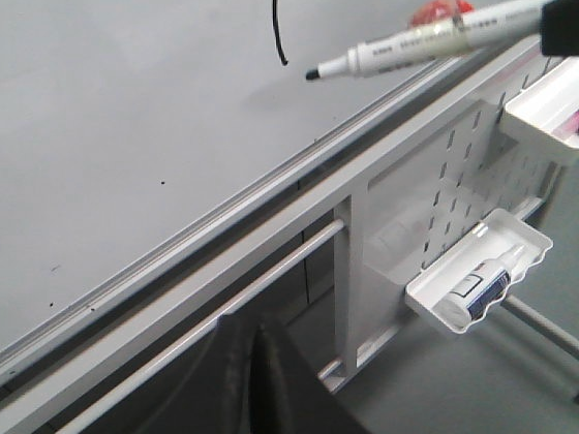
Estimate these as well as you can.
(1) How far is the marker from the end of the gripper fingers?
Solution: 0.157m
